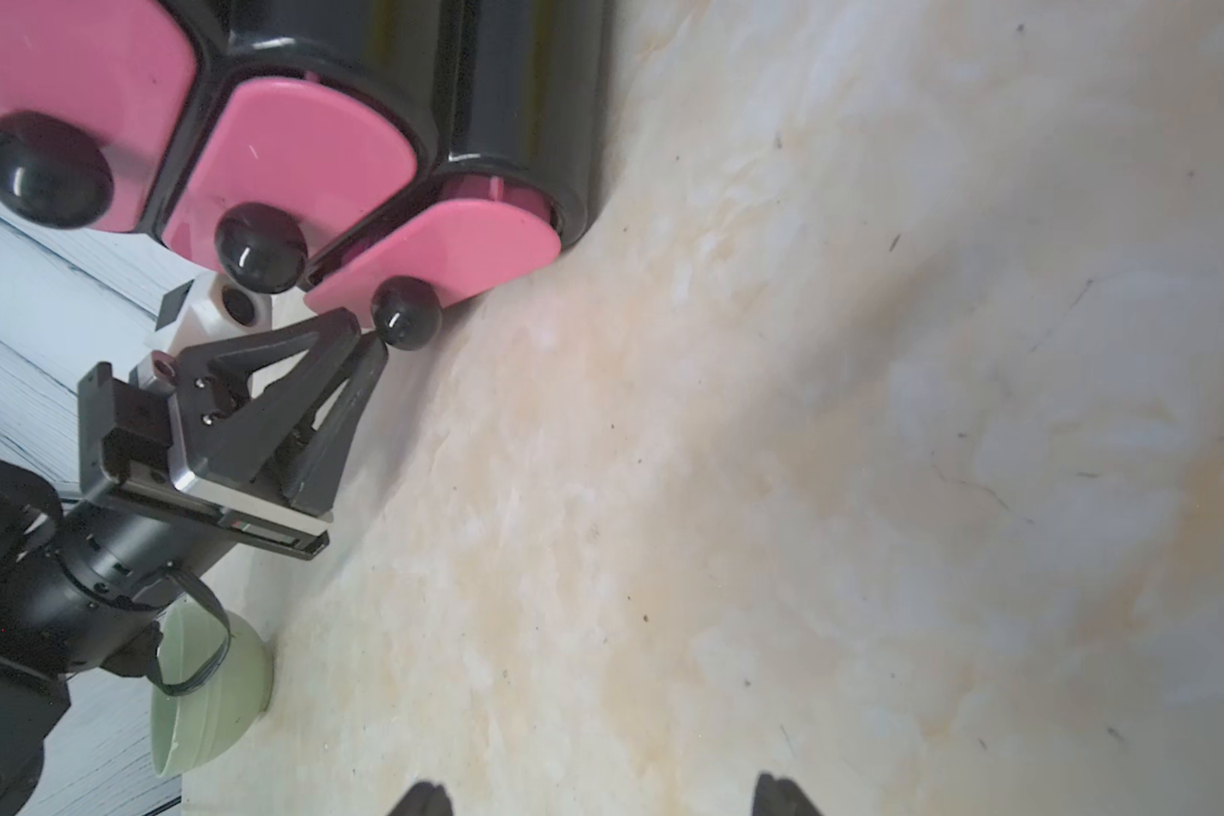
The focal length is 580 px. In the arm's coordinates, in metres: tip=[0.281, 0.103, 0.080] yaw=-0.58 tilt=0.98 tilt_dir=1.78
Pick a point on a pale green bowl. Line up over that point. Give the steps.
Pale green bowl: at (200, 723)
Where the gripper would land: (810, 715)
Error right in the picture: about -0.408 m
Error up in the picture: about -0.067 m
Picture right, in the arm's axes = (cos(yaw), sin(yaw)) = (cos(-0.58), sin(-0.58)) = (0.836, -0.548)
Picture up, in the arm's axes = (-sin(yaw), cos(yaw)) = (0.548, 0.836)
Move = error right * picture right + error up * picture up = -0.408 * (0.836, -0.548) + (-0.067) * (0.548, 0.836) = (-0.378, 0.168) m
Target = tip + move = (0.281, 0.103) + (-0.378, 0.168) = (-0.097, 0.271) m
Distance to move = sqrt((-0.378)^2 + 0.168^2) = 0.414 m
Lined up to begin with (within 0.02 m)? 0.414 >= 0.02, so no
